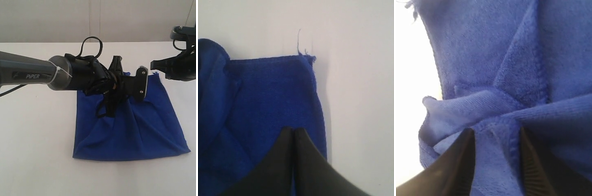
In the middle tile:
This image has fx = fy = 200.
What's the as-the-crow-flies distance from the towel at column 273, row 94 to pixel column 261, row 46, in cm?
6.6 cm

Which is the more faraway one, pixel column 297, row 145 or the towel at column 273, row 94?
the towel at column 273, row 94

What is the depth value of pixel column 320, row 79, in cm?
22.4 cm

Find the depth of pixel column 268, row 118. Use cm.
21.8 cm

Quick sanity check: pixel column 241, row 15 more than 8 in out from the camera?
yes

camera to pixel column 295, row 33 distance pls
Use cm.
24.4 cm

